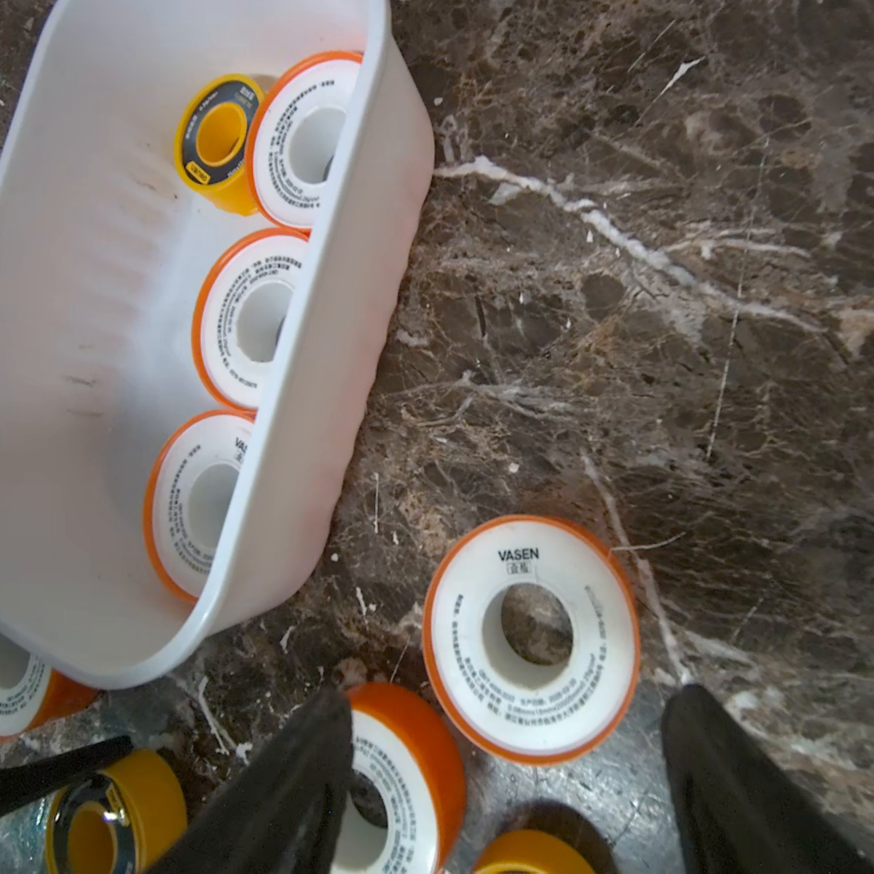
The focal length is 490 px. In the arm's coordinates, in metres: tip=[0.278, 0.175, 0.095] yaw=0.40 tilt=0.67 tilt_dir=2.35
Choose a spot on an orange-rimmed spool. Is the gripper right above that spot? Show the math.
Orange-rimmed spool: at (540, 714)
Where the gripper would land: (564, 636)
Gap right in the image ≈ -0.008 m
Gap up in the image ≈ -0.023 m
Image right, in the arm's axes = (cos(yaw), sin(yaw)) = (cos(0.40), sin(0.40)) = (0.921, 0.389)
Image up, in the arm's axes = (-sin(yaw), cos(yaw)) = (-0.389, 0.921)
Move = gap right × image right + gap up × image up = -0.008 × (0.921, 0.389) + (-0.023) × (-0.389, 0.921) = (0.002, -0.024) m
New position = tip + move = (0.278, 0.175) + (0.002, -0.024) = (0.280, 0.151) m
Length of the move = √(0.002² + (-0.024)²) = 0.024 m
Lined up (within 0.02 m)? 0.024 ≥ 0.02, so no
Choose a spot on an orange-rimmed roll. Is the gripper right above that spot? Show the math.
Orange-rimmed roll: at (11, 693)
Where the gripper would land: (564, 636)
Gap right in the image ≈ -0.255 m
Gap up in the image ≈ -0.042 m
Image right, in the arm's axes = (cos(yaw), sin(yaw)) = (cos(0.40), sin(0.40)) = (0.921, 0.389)
Image up, in the arm's axes = (-sin(yaw), cos(yaw)) = (-0.389, 0.921)
Move = gap right × image right + gap up × image up = -0.255 × (0.921, 0.389) + (-0.042) × (-0.389, 0.921) = (-0.219, -0.138) m
New position = tip + move = (0.278, 0.175) + (-0.219, -0.138) = (0.059, 0.037) m
Length of the move = √((-0.219)² + (-0.138)²) = 0.259 m
Lined up (within 0.02 m)? 0.259 ≥ 0.02, so no
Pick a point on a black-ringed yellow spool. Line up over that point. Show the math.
Black-ringed yellow spool: at (210, 138)
Where the gripper would land: (564, 636)
Gap right in the image ≈ -0.163 m
Gap up in the image ≈ 0.195 m
Image right, in the arm's axes = (cos(yaw), sin(yaw)) = (cos(0.40), sin(0.40)) = (0.921, 0.389)
Image up, in the arm's axes = (-sin(yaw), cos(yaw)) = (-0.389, 0.921)
Move = gap right × image right + gap up × image up = -0.163 × (0.921, 0.389) + 0.195 × (-0.389, 0.921) = (-0.226, 0.116) m
New position = tip + move = (0.278, 0.175) + (-0.226, 0.116) = (0.052, 0.291) m
Length of the move = √((-0.226)² + 0.116²) = 0.254 m
Lined up to begin with (within 0.02 m)? 0.254 ≥ 0.02, so no
